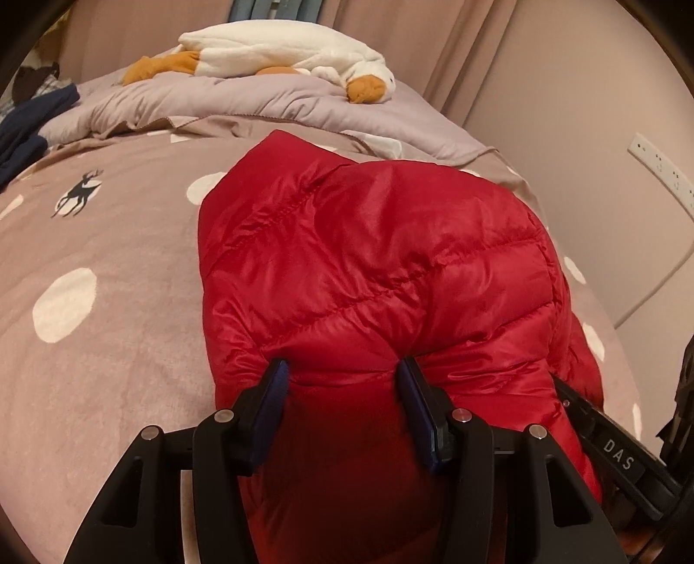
<question>Point x=136, y=347 or point x=221, y=163: which one is nearer the camera?</question>
<answer>Point x=136, y=347 is nearer.</answer>
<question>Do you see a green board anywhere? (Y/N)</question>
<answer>N</answer>
<question>Locate a lilac quilt and estimate the distance from the camera (millimeters).</question>
<answer>x=260, y=104, 317 mm</answer>
